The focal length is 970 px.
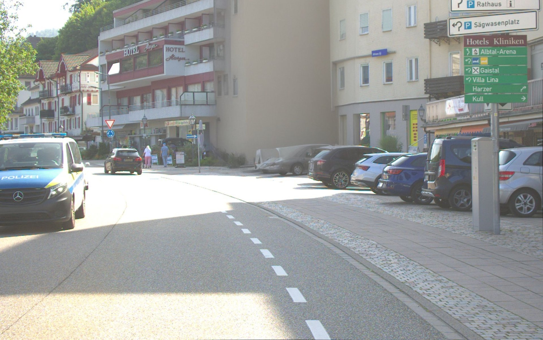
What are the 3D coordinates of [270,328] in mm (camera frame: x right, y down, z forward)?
(10, 1401, 8447)

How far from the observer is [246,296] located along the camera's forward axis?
34.1 ft

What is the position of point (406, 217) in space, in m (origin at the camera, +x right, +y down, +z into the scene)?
(3.11, 1.15, 22.01)

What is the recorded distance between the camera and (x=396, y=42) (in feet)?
225

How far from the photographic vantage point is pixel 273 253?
1465 centimetres

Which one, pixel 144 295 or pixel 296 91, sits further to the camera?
pixel 296 91

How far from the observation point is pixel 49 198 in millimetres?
18929

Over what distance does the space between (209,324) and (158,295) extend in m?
1.84

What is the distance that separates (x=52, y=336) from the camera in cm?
804

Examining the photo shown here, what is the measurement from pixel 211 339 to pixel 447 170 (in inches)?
651

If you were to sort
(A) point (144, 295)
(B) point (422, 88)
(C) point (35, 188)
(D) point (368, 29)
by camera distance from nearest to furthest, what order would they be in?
(A) point (144, 295) < (C) point (35, 188) < (B) point (422, 88) < (D) point (368, 29)

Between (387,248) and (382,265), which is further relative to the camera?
(387,248)

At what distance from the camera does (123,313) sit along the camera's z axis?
914 cm

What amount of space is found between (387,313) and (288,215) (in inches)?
574

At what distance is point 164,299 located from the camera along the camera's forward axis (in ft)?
33.1

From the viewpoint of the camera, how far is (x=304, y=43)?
7784 cm

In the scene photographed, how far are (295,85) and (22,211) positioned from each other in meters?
60.7

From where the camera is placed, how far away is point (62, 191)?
62.4ft

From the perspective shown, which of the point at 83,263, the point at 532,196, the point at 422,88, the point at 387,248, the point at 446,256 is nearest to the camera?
the point at 83,263

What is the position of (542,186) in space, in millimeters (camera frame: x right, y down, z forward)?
(5895, 431, 20962)

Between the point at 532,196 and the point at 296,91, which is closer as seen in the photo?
the point at 532,196

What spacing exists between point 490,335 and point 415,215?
14.7 m

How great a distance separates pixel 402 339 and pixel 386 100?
62.2 m
